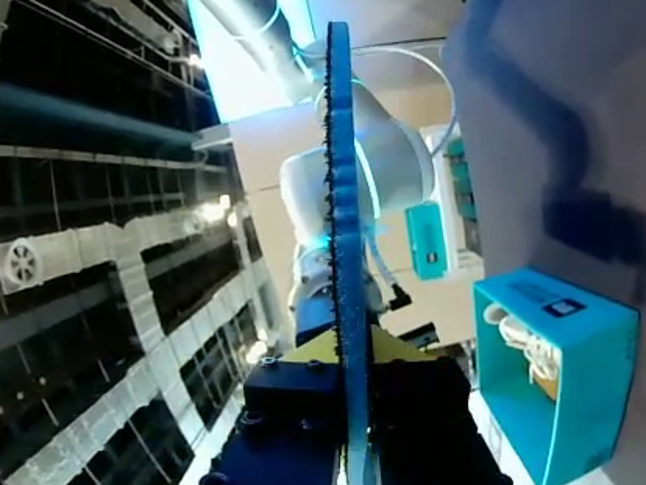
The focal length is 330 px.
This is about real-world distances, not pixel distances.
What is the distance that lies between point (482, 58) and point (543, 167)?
1.009ft

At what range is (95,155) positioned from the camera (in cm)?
402.7

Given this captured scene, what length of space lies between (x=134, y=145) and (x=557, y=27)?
5945 millimetres

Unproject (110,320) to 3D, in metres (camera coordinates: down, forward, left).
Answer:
(1.229, 4.030, 3.132)

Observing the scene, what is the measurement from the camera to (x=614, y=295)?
1.090 ft

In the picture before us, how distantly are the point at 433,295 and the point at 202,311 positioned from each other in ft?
16.194

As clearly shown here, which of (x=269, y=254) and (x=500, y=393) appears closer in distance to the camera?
(x=500, y=393)

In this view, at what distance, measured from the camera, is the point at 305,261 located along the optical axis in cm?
35.6

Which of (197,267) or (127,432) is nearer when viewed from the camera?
(127,432)

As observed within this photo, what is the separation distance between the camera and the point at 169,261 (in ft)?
18.215

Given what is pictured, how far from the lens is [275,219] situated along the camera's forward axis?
229.6 centimetres

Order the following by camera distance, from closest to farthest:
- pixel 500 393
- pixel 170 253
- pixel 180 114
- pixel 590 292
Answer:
pixel 590 292 → pixel 500 393 → pixel 170 253 → pixel 180 114

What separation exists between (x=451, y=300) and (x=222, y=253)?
5.861 metres

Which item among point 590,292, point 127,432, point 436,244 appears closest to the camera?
point 590,292

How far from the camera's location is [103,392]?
3.524 meters

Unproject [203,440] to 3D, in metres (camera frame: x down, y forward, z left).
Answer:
(3.835, 5.212, 2.346)

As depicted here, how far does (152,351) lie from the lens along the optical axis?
4.662 metres

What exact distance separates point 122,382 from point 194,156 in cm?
471.8

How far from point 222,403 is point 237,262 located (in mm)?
3284

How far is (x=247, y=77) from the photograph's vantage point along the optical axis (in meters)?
1.634

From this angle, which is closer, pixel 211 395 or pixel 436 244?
pixel 436 244

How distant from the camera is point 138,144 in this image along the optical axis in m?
4.935

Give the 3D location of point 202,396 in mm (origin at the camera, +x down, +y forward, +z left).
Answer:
(3012, 5586, 2363)
